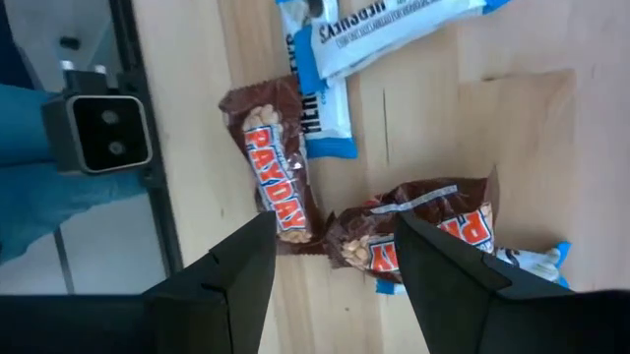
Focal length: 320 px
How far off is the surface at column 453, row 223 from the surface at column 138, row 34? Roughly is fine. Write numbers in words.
Twenty-two centimetres
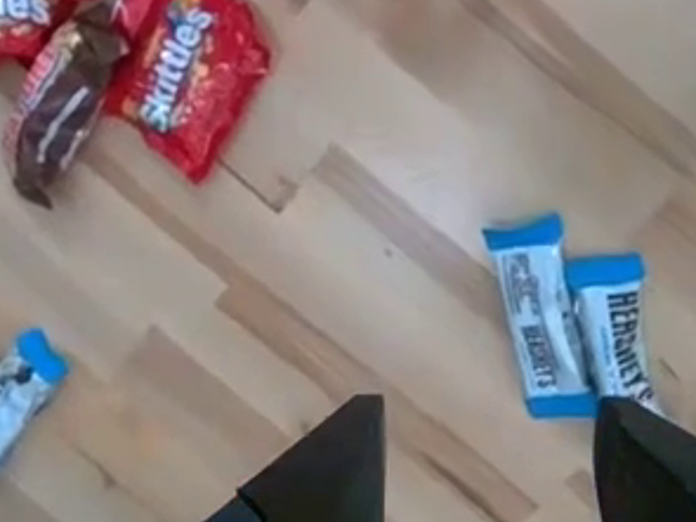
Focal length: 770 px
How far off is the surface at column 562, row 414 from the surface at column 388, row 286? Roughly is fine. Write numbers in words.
Ten centimetres
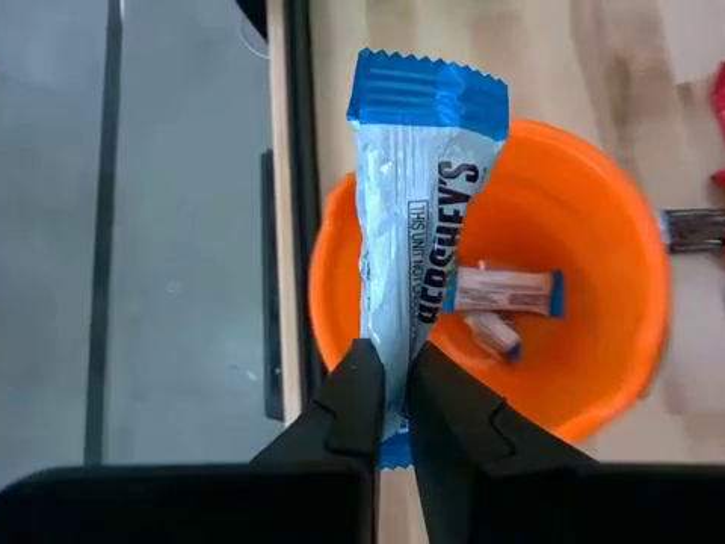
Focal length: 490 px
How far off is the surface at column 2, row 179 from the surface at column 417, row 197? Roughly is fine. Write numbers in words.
Two hundred nineteen centimetres
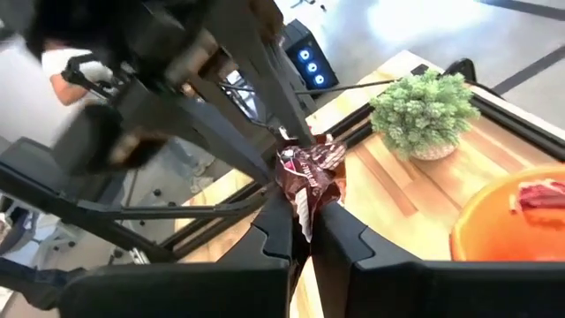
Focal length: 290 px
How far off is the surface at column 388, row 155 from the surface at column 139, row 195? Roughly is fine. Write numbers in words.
Two hundred ninety centimetres
